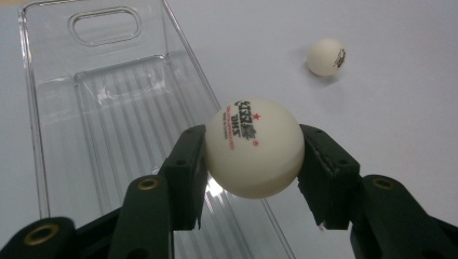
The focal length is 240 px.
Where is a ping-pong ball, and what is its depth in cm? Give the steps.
Pixel: (326, 53)
Edges: (312, 46), (339, 67)
Apparent size = sqrt((339 - 312)^2 + (67 - 46)^2) = 34 px
Real size ≈ 3.5 cm
Depth = focal length * real size / apparent size = 240 * 3.5 / 34 = 24.7 cm
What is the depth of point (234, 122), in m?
0.072
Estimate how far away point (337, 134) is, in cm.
23.5
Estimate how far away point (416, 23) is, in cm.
34.0
